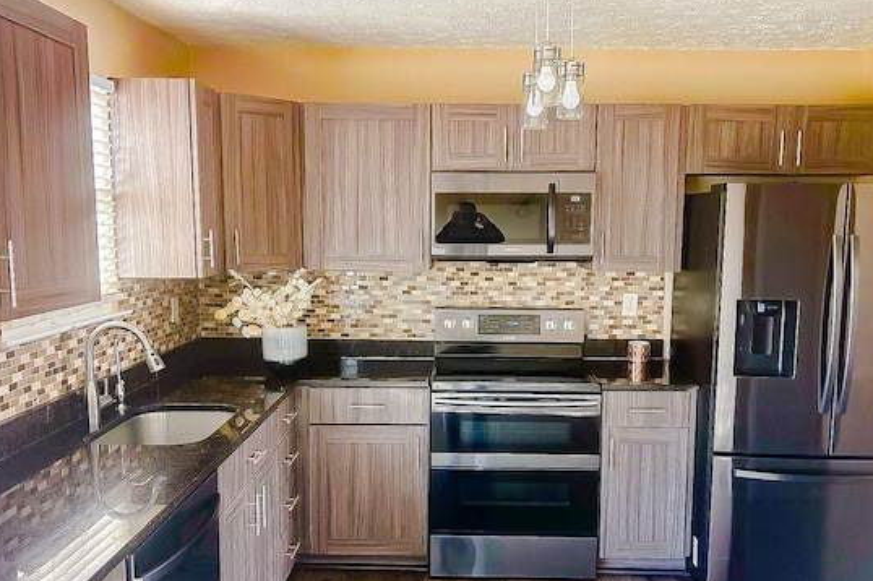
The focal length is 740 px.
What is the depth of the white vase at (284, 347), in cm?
339.6
